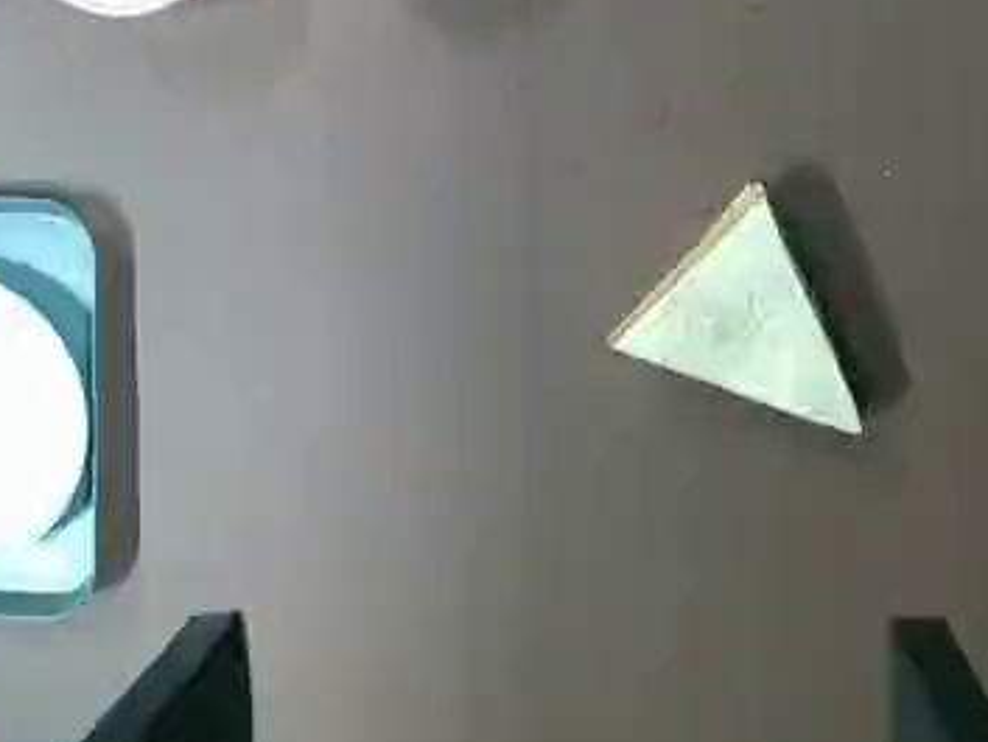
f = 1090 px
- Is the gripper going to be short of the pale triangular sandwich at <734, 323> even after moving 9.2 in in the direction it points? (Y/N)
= Y
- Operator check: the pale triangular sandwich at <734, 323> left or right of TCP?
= right
